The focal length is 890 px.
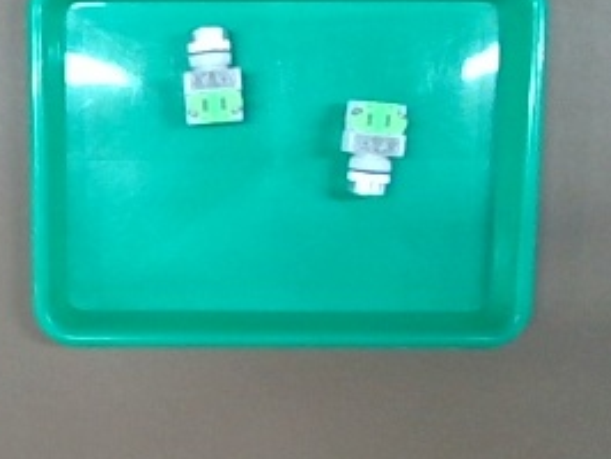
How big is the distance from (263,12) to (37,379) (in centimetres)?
29.9

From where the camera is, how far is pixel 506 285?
640mm

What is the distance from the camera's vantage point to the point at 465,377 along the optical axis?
2.151 ft

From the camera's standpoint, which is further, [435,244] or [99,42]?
[435,244]

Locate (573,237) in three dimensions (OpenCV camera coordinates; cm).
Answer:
(18.2, 0.6, 65.6)

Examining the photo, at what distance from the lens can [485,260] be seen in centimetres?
64.8

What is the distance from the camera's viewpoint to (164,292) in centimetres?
61.7

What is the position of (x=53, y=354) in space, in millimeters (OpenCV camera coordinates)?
(-177, 89, 610)

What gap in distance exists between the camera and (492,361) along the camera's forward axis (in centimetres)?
65.7

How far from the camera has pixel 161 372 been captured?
62.3 cm

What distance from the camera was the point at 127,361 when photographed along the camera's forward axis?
0.618 meters

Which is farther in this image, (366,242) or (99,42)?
(366,242)

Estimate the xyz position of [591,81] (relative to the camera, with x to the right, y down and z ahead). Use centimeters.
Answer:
(19.1, -10.0, 64.6)

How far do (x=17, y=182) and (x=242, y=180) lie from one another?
0.155 metres

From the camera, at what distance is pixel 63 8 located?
57.7cm

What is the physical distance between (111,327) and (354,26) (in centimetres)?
26.3

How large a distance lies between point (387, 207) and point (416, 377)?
0.123 m

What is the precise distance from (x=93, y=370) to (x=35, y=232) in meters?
0.108

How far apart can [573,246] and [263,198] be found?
0.718 feet

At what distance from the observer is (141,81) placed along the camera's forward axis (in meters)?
0.598
